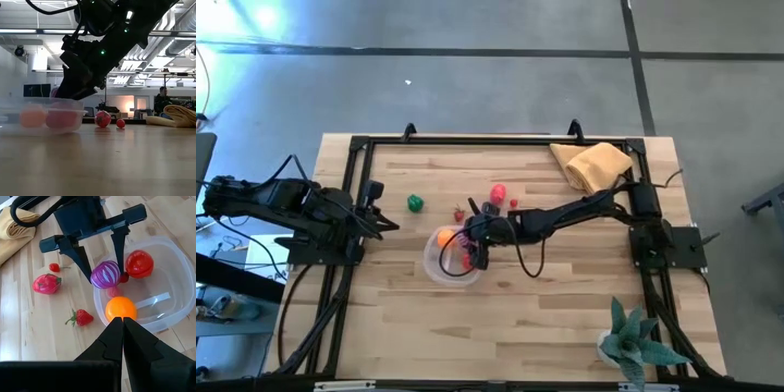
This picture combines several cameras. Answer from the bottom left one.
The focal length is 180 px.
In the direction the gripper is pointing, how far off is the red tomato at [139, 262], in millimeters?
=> 205 millimeters
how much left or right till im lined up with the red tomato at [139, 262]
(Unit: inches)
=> right by 1.6 inches
